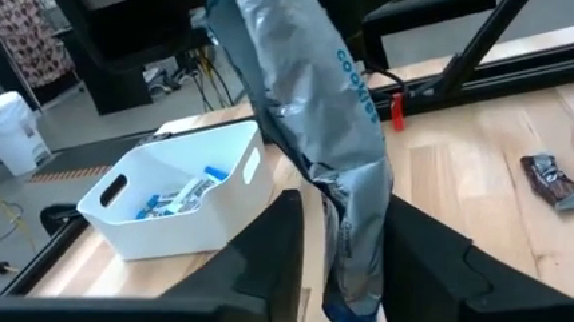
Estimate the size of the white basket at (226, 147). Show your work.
True span ≈ 20.5 cm
Edges: (86, 217), (270, 176)
Span in pixels = √((270 − 86)² + (217 − 176)²) = 189 px
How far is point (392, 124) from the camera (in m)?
0.569
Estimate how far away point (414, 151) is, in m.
0.499
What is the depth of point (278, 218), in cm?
8.7
